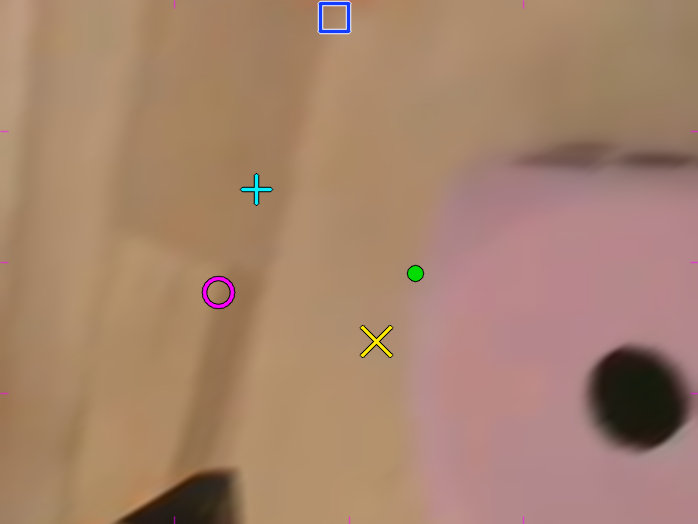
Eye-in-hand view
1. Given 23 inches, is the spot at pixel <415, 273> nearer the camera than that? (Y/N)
Y
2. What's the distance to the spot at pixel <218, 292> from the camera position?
approx. 10.8 inches
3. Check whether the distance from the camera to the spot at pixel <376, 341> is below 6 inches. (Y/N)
N
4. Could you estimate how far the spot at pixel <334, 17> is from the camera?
approx. 10.0 inches
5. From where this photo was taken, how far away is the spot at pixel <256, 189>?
approx. 10.5 inches
